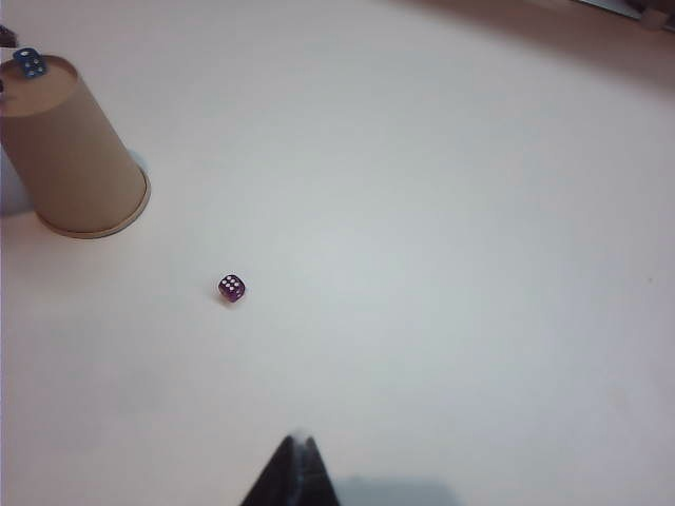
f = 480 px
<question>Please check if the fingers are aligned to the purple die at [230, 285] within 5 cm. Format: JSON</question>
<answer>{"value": false}</answer>
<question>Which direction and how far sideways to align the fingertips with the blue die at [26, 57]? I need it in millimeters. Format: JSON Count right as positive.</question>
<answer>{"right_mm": -172}</answer>
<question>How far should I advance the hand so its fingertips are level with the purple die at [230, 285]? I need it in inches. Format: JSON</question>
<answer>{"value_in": 7}</answer>
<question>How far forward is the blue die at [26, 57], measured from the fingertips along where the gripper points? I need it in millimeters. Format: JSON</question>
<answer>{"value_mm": 219}</answer>
